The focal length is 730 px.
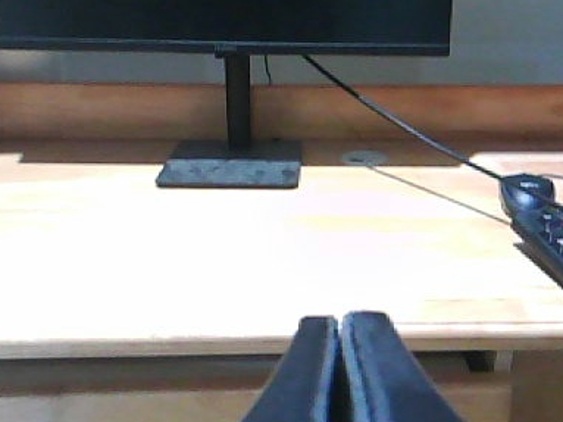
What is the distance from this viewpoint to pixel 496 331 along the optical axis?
58.4cm

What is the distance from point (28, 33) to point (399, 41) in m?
0.432

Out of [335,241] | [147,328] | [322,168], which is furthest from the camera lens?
[322,168]

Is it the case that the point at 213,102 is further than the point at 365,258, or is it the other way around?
the point at 213,102

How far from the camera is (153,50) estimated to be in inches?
34.56

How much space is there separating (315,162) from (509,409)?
448 millimetres

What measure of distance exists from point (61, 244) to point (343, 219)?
0.287 m

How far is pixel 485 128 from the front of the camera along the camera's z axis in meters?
1.065

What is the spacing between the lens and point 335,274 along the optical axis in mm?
676

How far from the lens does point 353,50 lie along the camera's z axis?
2.834ft

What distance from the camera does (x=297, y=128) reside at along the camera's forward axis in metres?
1.063

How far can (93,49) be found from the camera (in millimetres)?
877

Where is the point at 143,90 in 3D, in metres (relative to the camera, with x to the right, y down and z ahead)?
(-0.194, -0.171, 1.048)

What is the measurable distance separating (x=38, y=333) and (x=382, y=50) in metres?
0.500

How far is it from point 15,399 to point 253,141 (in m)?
0.511

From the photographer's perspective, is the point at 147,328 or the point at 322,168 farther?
the point at 322,168

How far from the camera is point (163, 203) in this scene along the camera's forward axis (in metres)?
0.841

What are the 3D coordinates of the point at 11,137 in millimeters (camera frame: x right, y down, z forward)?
(-382, -106, 1076)

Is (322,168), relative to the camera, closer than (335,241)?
No

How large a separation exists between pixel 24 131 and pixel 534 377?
779 mm

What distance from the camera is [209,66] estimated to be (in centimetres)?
107.7

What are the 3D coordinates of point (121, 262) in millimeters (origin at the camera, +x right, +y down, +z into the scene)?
(-149, 48, 705)

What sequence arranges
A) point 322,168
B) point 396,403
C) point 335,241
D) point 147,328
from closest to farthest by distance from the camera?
point 396,403 < point 147,328 < point 335,241 < point 322,168
